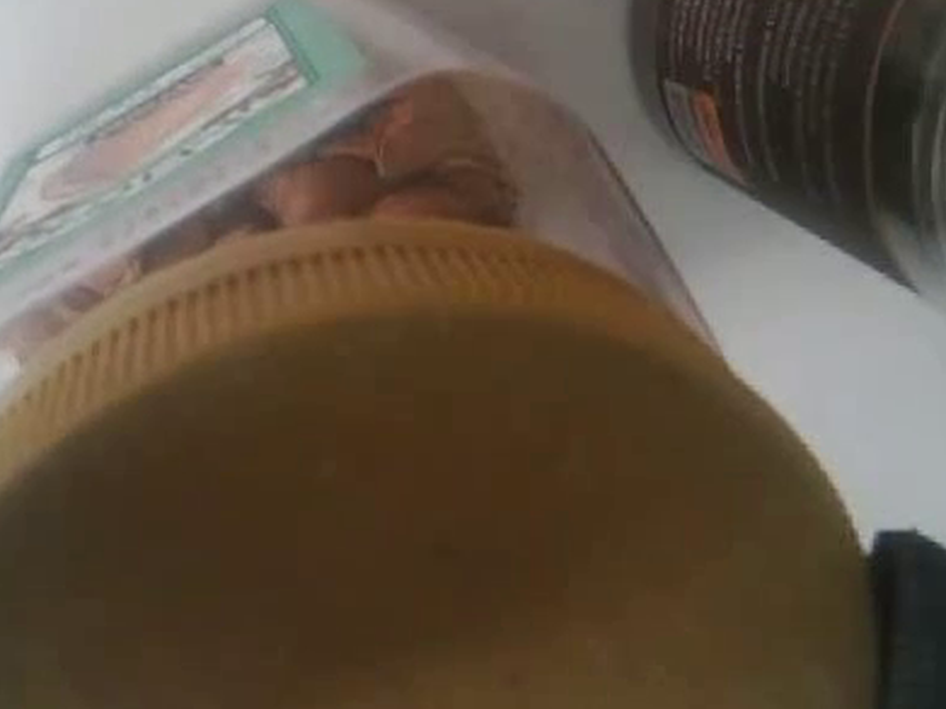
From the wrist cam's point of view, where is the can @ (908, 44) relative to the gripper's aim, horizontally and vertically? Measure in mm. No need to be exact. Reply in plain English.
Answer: 69 mm to the right and 48 mm up should do it.
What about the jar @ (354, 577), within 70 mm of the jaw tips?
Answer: yes
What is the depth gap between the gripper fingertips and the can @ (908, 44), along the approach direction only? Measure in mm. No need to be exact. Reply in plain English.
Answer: 58 mm along the approach axis.
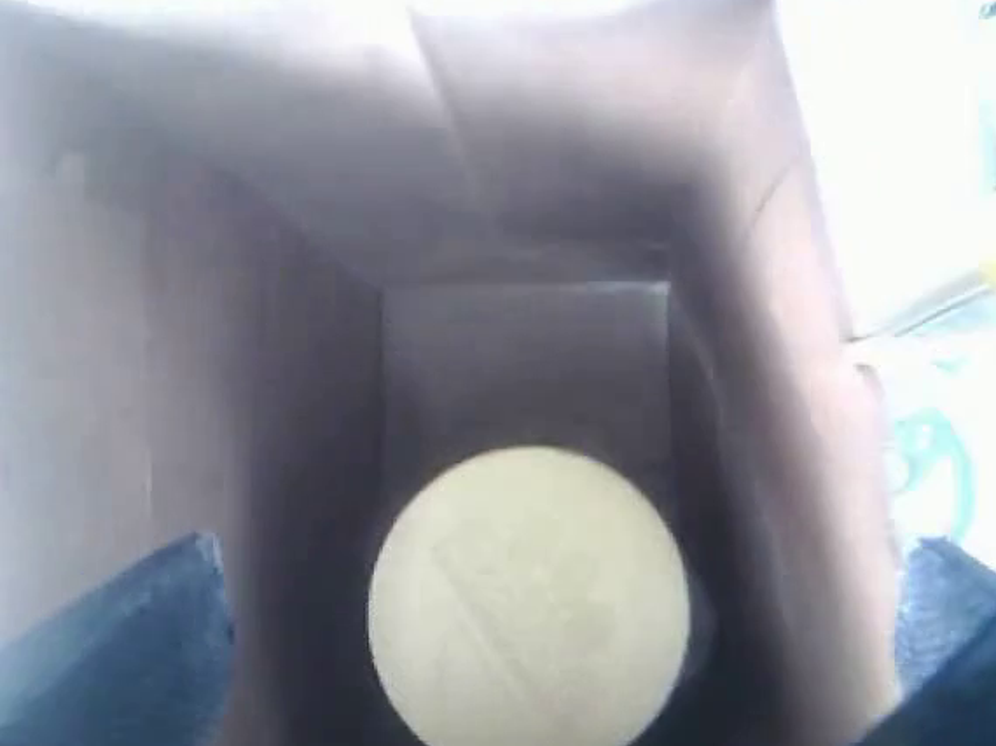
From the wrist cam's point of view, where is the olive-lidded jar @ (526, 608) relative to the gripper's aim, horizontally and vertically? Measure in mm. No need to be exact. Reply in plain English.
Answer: 10 mm to the left and 81 mm down should do it.
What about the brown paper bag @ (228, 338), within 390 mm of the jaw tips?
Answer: yes
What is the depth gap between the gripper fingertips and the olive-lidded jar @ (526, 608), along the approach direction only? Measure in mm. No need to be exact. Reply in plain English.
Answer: 108 mm along the approach axis.
